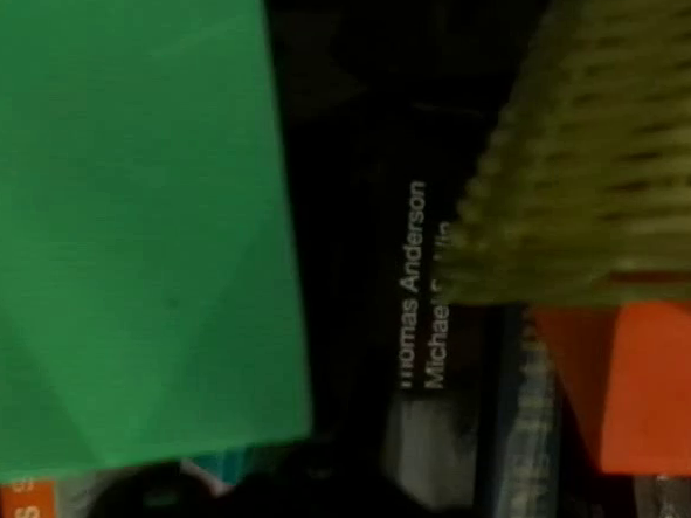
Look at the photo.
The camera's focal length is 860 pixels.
1. Measured from the camera, is the spot at (22, 251) farther than the spot at (653, 481)? (yes/no)
no
2. Report the depth value at the spot at (255, 5). Give it in mm.
roughly 98 millimetres
3. how far away is the spot at (142, 425) from the camera in this shot
Give it in mm.
roughly 95 millimetres
4. Would you say the spot at (442, 222) is behind the spot at (233, 235), depth-wise, from the camera's view? (yes/no)
yes
5. Give me the range from the camera to the spot at (63, 499). Give it in mm.
roughly 234 millimetres
6. Tell me the distance between the spot at (255, 5) and the spot at (442, 222). Give it in mm.
roughly 153 millimetres
